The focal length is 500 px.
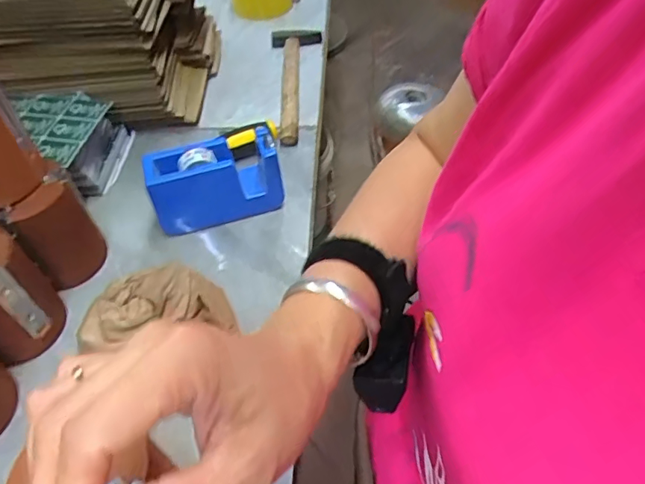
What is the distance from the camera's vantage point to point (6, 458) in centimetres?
39.1

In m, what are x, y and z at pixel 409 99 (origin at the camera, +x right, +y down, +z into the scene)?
(0.248, -0.406, 1.428)

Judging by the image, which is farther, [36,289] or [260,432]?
[36,289]

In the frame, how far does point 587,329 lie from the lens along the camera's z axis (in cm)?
19.2

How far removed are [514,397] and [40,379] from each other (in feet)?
1.29

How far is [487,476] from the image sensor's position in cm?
23.6

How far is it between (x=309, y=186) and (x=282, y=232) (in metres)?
0.07

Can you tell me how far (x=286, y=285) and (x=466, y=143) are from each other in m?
0.27

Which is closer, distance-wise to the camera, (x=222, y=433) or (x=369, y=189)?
(x=222, y=433)

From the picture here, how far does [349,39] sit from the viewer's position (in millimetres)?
1860

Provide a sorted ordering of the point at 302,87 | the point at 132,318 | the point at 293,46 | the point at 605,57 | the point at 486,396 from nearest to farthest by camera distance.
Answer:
the point at 605,57
the point at 486,396
the point at 132,318
the point at 302,87
the point at 293,46

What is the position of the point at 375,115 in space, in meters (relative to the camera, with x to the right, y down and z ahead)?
(0.176, -0.424, 1.673)

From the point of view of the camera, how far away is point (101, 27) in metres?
0.50

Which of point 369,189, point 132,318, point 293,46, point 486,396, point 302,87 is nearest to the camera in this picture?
point 486,396

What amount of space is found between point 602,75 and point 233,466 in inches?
8.17

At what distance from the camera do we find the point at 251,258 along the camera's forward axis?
1.651 feet

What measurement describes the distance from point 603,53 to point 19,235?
0.43m

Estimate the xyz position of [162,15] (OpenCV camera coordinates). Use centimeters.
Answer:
(-18.3, -25.9, 57.2)

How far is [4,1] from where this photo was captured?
46.0cm

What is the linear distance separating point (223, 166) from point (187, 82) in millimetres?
218

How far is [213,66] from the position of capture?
26.91 inches

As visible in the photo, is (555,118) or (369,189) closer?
(555,118)

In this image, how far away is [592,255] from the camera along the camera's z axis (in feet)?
0.61
